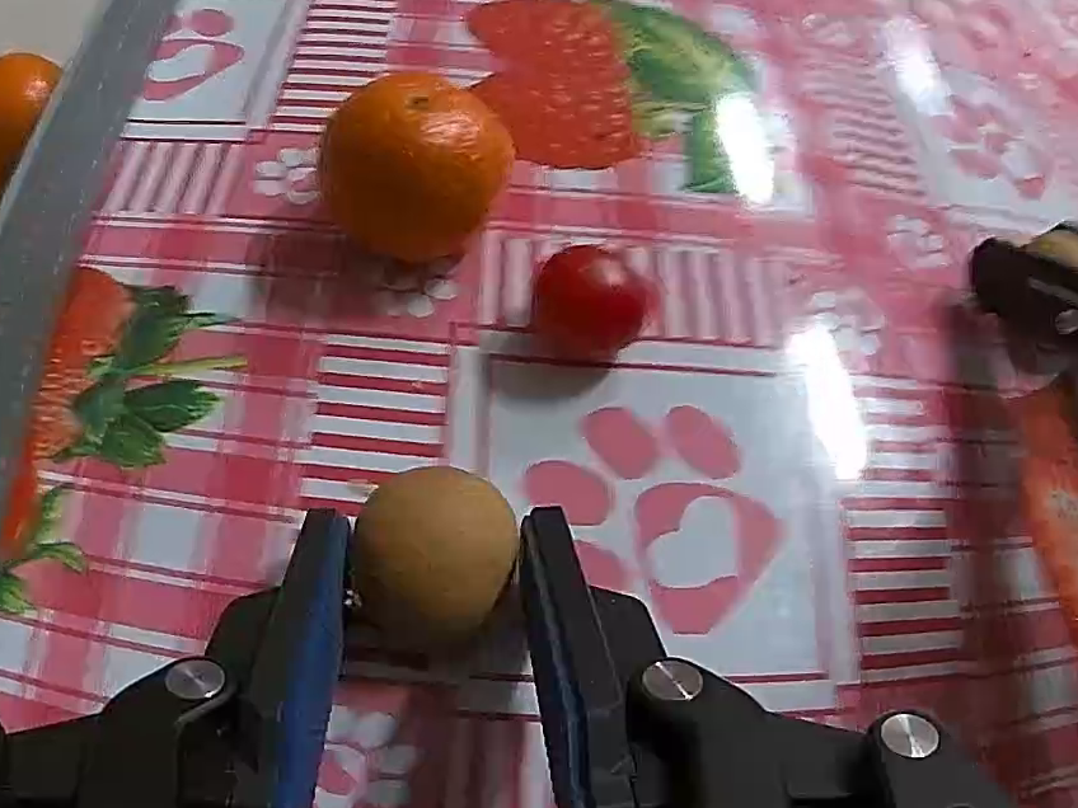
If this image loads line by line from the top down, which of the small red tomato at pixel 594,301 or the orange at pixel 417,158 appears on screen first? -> the orange
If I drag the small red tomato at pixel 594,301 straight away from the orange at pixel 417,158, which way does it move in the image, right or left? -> right
